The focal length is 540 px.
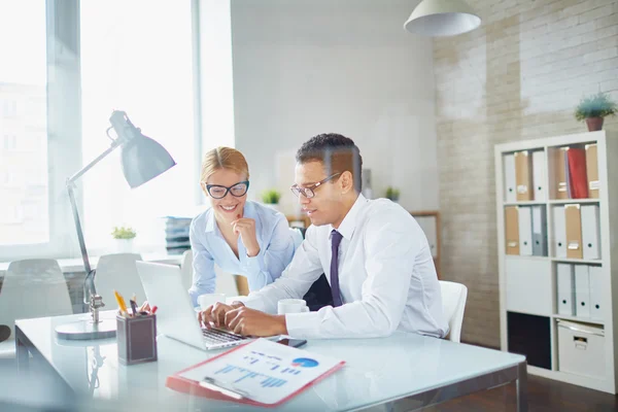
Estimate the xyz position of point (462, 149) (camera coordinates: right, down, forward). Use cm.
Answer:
(79, -29, 278)

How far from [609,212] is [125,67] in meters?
2.08

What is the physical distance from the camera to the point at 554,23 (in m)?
2.42

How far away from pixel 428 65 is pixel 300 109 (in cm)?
73

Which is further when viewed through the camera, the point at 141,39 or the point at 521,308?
the point at 521,308

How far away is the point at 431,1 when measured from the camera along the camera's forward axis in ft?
8.71

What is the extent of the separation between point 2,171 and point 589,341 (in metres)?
2.46

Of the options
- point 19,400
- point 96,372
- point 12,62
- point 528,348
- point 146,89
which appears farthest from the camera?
point 528,348

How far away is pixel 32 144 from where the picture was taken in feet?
6.09

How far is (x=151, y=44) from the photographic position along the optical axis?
7.18ft

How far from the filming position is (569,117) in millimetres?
2494

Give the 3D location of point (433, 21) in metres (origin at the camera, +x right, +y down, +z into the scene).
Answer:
(0.62, -0.92, 2.71)

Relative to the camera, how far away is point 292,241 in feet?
6.38

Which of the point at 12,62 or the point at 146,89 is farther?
the point at 146,89

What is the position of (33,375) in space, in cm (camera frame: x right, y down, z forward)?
(-69, 43, 137)

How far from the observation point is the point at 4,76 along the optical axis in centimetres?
180

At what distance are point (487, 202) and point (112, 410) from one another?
2.38 meters

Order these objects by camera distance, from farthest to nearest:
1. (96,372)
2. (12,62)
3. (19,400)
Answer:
(12,62)
(19,400)
(96,372)

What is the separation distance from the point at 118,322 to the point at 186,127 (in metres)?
1.44

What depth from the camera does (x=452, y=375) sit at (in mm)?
888

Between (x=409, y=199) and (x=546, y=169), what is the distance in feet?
2.17

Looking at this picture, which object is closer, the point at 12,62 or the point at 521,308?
the point at 12,62

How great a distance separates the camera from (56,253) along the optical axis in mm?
1955
